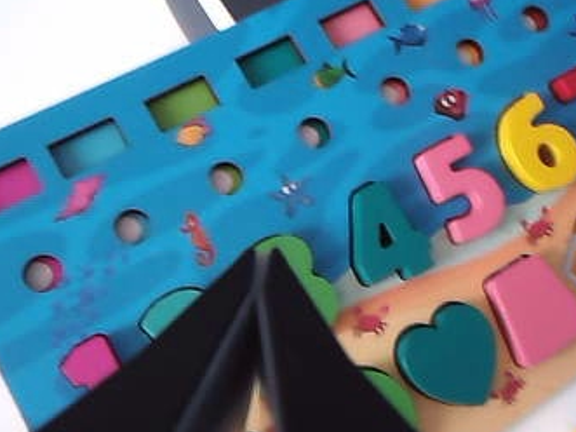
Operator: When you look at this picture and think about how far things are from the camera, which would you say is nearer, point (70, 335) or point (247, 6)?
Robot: Point (70, 335).
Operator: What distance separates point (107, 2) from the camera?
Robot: 38.9 cm.
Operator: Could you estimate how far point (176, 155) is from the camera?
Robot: 30.2 cm.
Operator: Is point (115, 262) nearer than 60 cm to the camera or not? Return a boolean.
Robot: True
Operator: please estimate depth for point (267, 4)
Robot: 34.7 cm.
